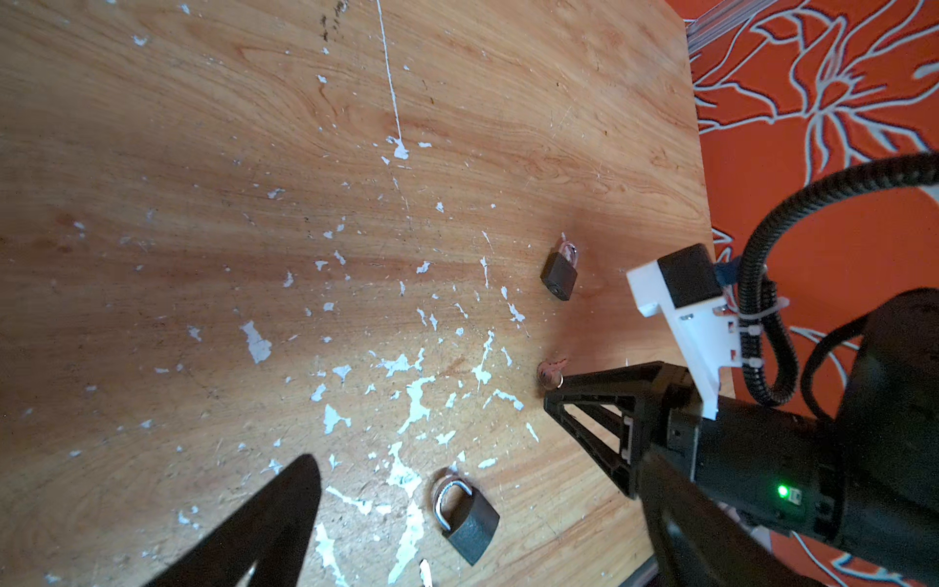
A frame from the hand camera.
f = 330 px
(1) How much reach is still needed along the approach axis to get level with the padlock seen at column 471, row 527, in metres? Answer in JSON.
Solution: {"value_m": 0.060}
